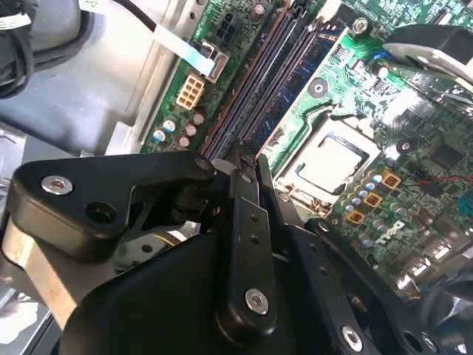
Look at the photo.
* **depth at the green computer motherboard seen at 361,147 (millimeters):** 195
